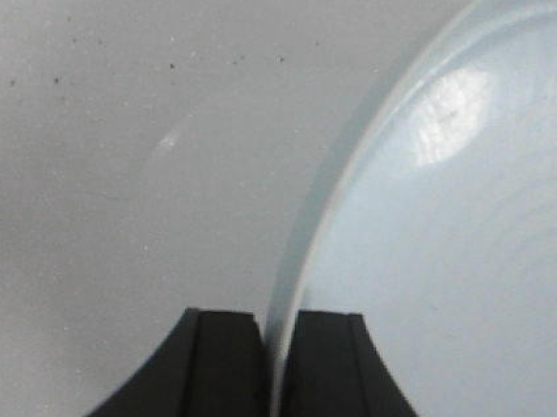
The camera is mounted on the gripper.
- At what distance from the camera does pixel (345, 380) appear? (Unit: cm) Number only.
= 9.4
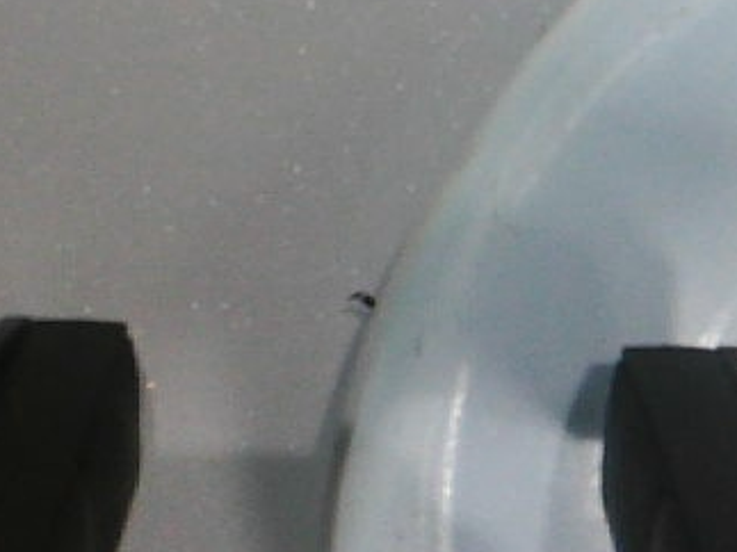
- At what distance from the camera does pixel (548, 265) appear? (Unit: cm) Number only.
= 13.0
